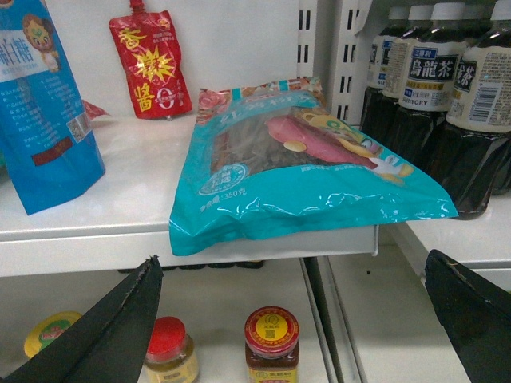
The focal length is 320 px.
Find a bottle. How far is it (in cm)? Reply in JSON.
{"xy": [471, 151], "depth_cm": 31.4}
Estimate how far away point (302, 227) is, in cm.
23.2
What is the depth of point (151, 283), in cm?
9.0
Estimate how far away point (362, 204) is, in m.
0.228
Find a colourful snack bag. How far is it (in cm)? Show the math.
Pixel: (144, 35)
Opposite edges: (123, 67), (180, 49)
Size in pixels = √((180 - 123)² + (67 - 49)²) = 60 px
True size ≈ 9.2 cm
Distance from the camera = focal length × true size / size in pixels = 320 × 9.2 / 60 = 49.1 cm
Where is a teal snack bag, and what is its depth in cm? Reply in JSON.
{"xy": [275, 167], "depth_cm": 25.5}
